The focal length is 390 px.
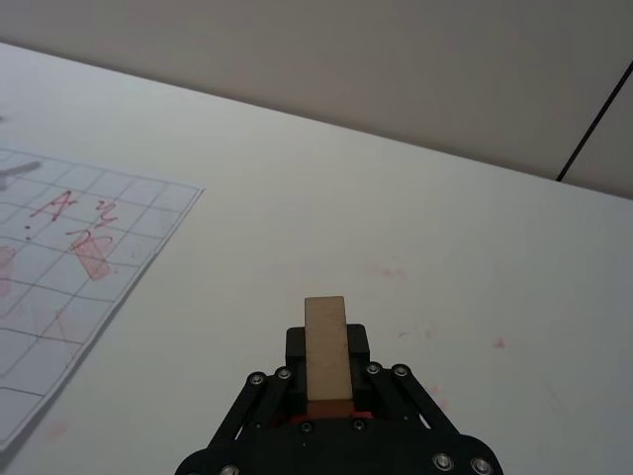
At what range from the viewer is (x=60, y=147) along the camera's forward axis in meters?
0.318

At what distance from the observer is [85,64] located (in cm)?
44.1

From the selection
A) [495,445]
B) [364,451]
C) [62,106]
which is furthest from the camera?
[62,106]

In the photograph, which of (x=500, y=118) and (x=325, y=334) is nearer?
(x=325, y=334)

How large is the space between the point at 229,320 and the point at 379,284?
0.327 feet

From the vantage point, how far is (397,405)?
4.93 inches

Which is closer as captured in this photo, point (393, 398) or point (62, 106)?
point (393, 398)

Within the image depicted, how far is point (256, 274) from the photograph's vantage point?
25.0 cm

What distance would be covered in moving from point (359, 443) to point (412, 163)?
318 mm

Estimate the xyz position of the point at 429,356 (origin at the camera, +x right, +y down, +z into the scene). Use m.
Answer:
(0.064, 0.069, 0.224)

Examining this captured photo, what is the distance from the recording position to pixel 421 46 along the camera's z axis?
14.54 inches

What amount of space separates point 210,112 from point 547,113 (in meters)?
0.340

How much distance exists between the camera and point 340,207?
12.38 inches

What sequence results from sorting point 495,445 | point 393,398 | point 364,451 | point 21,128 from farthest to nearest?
1. point 21,128
2. point 495,445
3. point 393,398
4. point 364,451

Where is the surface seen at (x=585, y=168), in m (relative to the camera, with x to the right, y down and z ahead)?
(0.285, -0.073, 0.411)

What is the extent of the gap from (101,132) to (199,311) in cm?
22.0

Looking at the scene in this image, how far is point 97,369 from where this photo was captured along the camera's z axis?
0.624 ft

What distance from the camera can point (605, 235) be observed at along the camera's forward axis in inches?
13.26

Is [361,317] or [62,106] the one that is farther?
[62,106]

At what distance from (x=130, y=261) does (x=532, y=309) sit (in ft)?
0.874

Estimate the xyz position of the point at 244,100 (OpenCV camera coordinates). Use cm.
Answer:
(-8.4, -15.6, 44.1)

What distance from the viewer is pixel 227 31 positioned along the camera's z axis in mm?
398

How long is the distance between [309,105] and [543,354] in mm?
328
